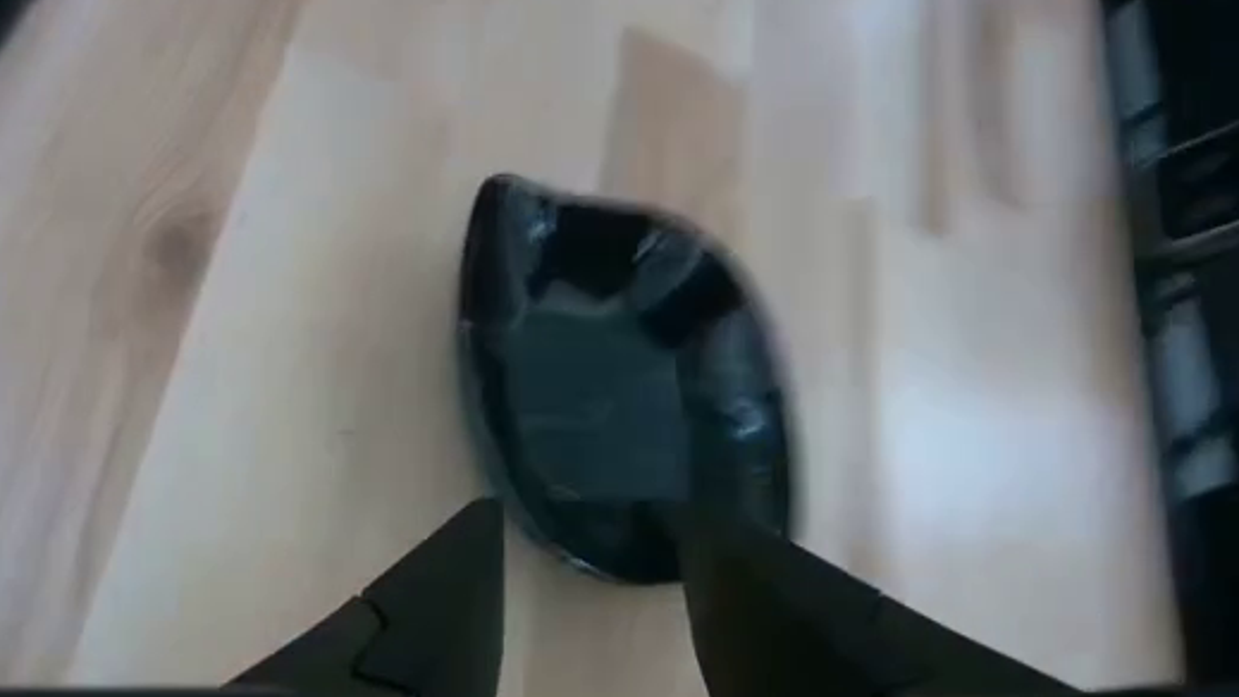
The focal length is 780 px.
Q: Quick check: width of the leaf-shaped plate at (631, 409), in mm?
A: 74 mm
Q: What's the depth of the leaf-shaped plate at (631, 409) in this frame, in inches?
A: 6.9 in
